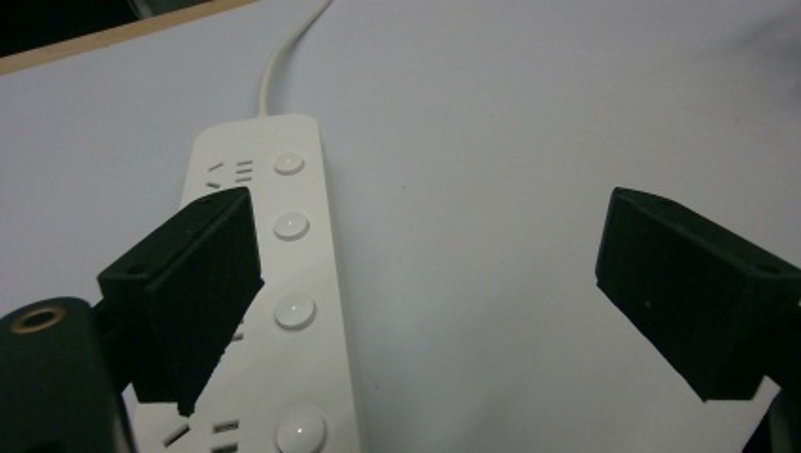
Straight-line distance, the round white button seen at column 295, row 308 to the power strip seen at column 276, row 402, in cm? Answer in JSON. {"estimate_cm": 3.3}
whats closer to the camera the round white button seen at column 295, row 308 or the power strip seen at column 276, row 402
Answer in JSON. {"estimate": "power strip"}
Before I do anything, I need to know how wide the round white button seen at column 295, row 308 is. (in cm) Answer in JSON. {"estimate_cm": 1.4}
